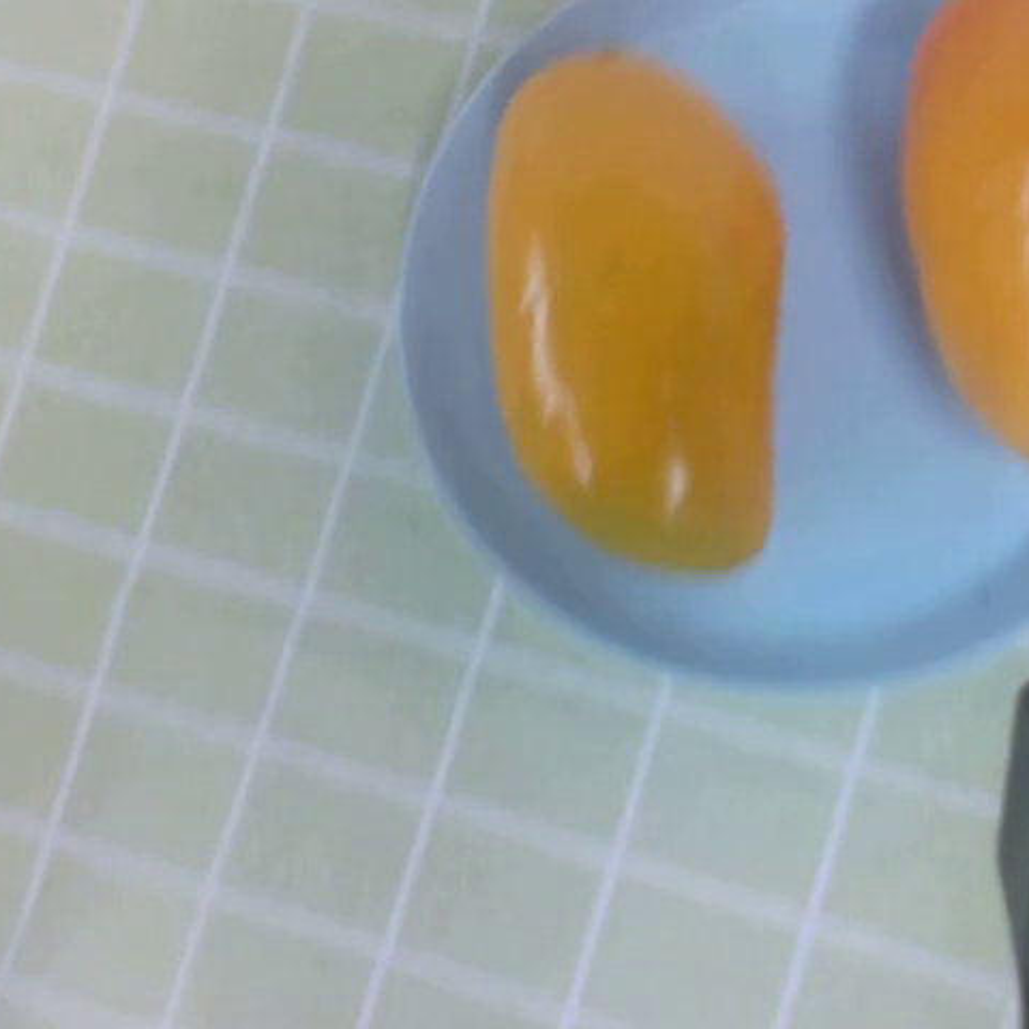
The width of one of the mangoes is 63 millimetres.
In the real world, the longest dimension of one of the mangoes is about 109 millimetres.
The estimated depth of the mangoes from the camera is 266 millimetres.
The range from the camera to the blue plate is 317 millimetres.
